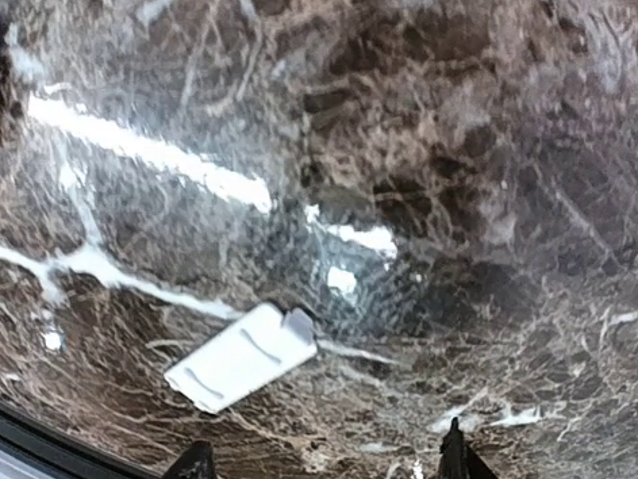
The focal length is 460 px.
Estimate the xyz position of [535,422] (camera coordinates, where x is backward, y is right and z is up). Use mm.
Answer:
(-157, 84, -72)

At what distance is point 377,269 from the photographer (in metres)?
0.130

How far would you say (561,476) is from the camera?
0.175m

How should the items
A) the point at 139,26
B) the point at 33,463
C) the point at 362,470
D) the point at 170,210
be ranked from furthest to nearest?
the point at 33,463 > the point at 362,470 > the point at 170,210 > the point at 139,26

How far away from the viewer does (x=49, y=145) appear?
119 mm

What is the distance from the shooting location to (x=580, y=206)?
4.52 inches

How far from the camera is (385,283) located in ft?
0.431

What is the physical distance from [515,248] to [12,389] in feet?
0.717

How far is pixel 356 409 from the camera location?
0.158m

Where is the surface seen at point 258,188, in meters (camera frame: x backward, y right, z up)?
(-0.121, -0.016, 0.013)

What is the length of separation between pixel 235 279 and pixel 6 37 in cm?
10.1

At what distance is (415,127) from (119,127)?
78 mm

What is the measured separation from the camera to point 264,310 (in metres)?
0.138

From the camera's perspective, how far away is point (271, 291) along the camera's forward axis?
136 mm

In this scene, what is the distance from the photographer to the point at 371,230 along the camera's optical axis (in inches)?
4.88

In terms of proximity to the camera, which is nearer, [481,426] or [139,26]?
[139,26]

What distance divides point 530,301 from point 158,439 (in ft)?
0.516

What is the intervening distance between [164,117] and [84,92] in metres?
0.025

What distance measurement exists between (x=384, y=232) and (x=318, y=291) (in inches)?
1.06

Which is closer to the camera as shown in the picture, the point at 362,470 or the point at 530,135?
the point at 530,135

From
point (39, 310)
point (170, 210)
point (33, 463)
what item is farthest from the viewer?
point (33, 463)

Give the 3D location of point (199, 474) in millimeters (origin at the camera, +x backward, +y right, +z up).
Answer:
(-83, -24, -47)

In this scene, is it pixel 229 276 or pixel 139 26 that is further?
pixel 229 276
